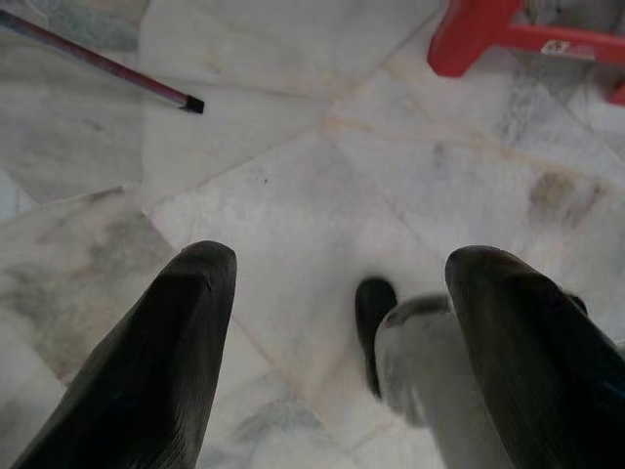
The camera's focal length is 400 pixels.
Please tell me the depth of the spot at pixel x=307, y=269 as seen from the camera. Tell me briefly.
Roughly 666 mm.
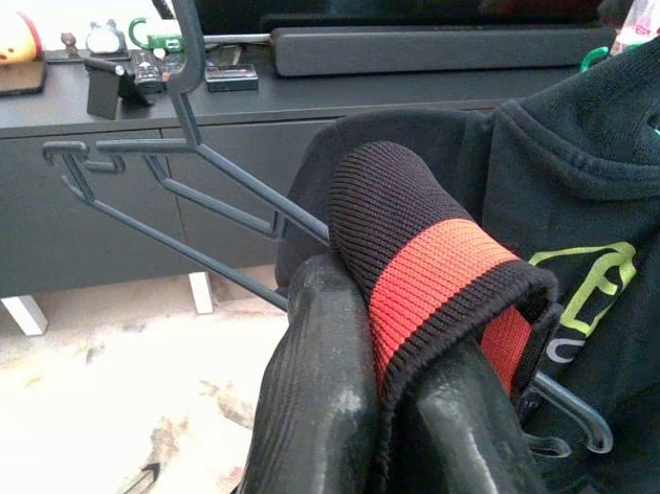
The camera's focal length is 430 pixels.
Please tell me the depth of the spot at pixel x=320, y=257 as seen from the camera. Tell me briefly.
Roughly 92 mm.
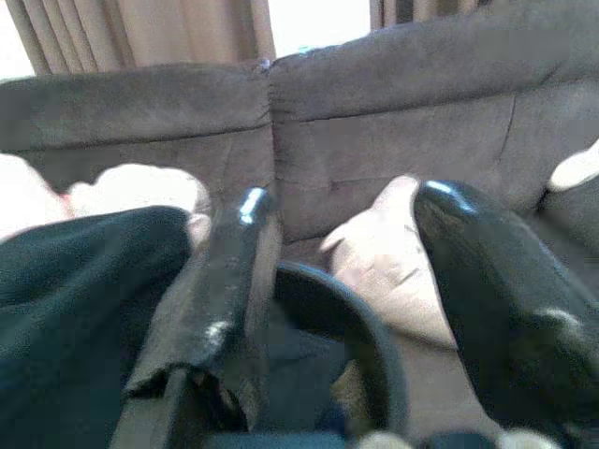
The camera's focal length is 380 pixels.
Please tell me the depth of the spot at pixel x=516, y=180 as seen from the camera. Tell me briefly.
Roughly 910 mm.
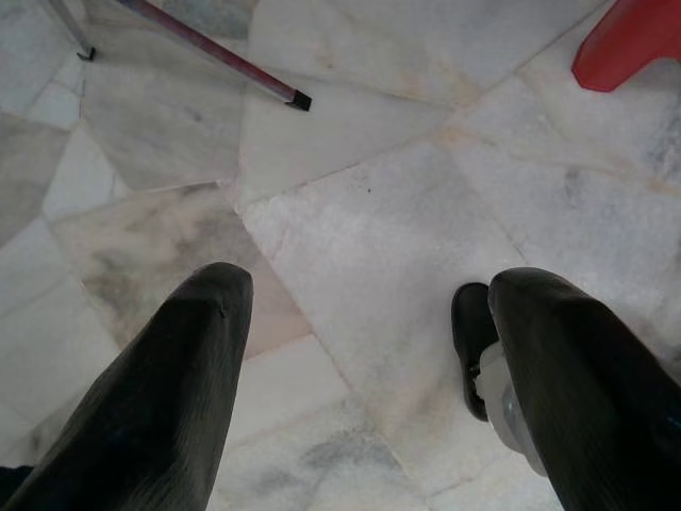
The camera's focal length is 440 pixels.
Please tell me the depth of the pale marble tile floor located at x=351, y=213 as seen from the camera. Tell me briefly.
Roughly 668 mm.
